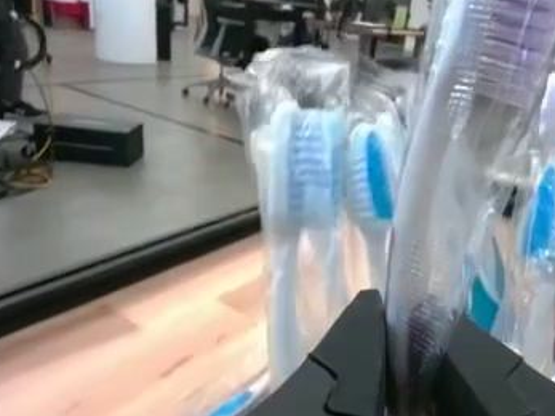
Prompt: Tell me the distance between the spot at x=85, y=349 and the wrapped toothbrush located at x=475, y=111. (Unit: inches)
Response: Approx. 11.9 in

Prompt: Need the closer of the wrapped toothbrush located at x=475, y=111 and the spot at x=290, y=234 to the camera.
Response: The wrapped toothbrush located at x=475, y=111

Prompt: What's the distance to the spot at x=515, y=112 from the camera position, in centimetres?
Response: Approx. 7.5 cm

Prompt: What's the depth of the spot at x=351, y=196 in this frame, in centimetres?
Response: Approx. 14.0 cm

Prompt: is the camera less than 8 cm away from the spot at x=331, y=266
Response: Nope

